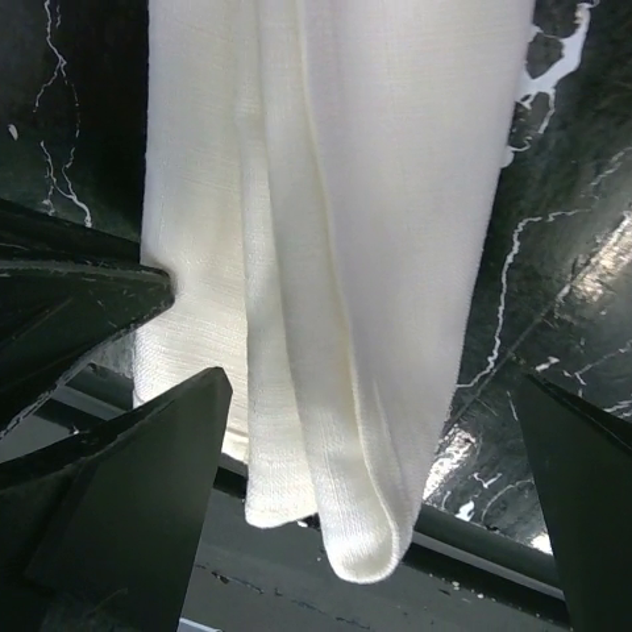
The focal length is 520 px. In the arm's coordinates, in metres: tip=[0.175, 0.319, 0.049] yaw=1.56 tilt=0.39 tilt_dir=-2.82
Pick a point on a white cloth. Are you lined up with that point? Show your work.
White cloth: at (327, 134)
Where the gripper would land: (369, 388)
Offset right in the image ≈ -0.010 m
Offset up in the image ≈ 0.069 m
Image right, in the arm's axes = (cos(yaw), sin(yaw)) = (cos(1.56), sin(1.56)) = (0.011, 1.000)
Image up, in the arm's axes = (-sin(yaw), cos(yaw)) = (-1.000, 0.011)
Move = offset right × image right + offset up × image up = -0.010 × (0.011, 1.000) + 0.069 × (-1.000, 0.011) = (-0.069, -0.009) m
New position = tip + move = (0.175, 0.319) + (-0.069, -0.009) = (0.106, 0.310) m
Distance to move = √((-0.069)² + (-0.009)²) = 0.070 m
Lined up (within 0.02 m)? 0.070 ≥ 0.02, so no
